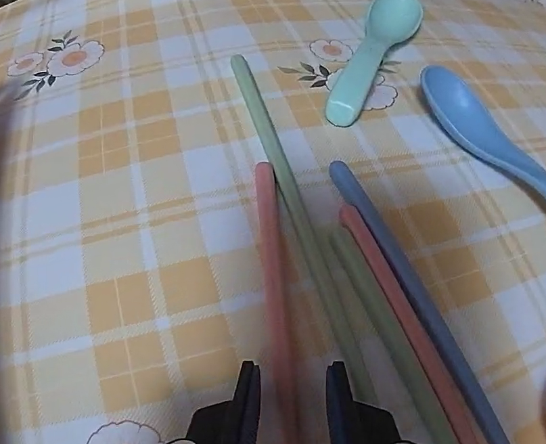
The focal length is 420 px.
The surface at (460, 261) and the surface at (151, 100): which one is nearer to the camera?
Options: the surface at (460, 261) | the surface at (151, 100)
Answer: the surface at (460, 261)
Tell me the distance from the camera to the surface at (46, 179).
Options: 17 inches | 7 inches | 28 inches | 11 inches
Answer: 7 inches
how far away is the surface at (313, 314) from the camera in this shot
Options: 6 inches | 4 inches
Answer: 6 inches
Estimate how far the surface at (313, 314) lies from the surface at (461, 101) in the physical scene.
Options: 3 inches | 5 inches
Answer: 5 inches
